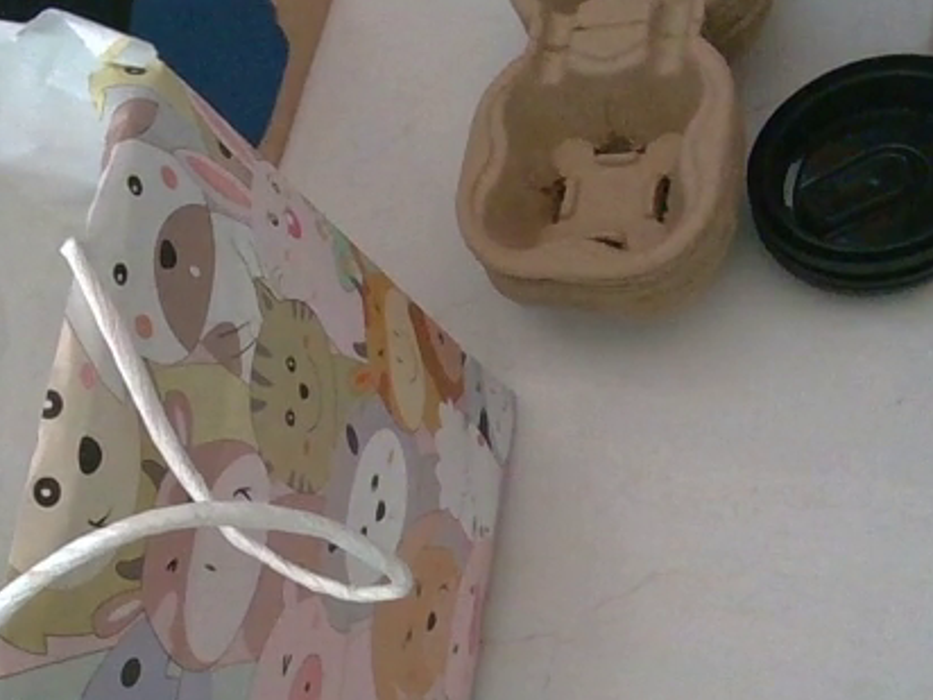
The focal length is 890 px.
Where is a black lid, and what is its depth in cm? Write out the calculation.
Pixel: (882, 168)
Opposite edges: (883, 57), (883, 291)
Apparent size = 291 − 57 = 234 px
Physical size ≈ 9.2 cm
Depth = focal length × physical size / apparent size = 890 × 9.2 / 234 = 35.0 cm
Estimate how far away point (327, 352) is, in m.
0.255
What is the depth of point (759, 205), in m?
0.355
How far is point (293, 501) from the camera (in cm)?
23.5
